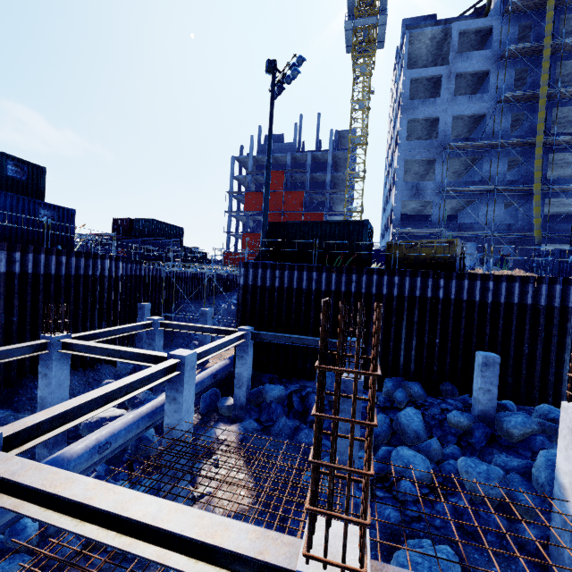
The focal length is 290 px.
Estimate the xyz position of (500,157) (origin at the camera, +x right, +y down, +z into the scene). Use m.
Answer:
(19.81, -11.82, 26.36)

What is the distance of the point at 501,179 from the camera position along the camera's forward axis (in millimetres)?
26359

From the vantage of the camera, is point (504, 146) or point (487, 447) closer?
point (487, 447)

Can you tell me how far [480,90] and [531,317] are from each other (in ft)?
95.9

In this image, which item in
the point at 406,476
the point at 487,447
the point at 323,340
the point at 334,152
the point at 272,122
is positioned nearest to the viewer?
the point at 323,340

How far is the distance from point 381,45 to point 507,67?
2360cm

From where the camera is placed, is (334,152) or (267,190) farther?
(334,152)

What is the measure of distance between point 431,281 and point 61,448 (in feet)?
53.3

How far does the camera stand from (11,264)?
12.3 m

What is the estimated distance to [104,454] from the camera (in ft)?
27.0

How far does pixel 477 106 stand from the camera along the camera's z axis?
26.8 m

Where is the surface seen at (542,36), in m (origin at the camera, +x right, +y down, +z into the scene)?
(22.88, -22.25, 25.47)

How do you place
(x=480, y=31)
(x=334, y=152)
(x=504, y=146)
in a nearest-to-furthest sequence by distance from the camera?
(x=504, y=146) < (x=480, y=31) < (x=334, y=152)

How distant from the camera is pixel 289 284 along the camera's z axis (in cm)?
1528

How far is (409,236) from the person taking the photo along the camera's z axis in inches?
1117

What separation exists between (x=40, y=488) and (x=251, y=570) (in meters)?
2.56

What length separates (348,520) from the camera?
2.30 meters

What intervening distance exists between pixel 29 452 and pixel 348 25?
5427 cm

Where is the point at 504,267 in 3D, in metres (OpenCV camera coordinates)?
(19.53, -1.64, 25.56)

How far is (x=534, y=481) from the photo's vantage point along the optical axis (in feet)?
27.2

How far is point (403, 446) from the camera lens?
10039 mm

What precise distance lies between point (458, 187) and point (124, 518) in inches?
1280

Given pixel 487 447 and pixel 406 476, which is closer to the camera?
pixel 406 476
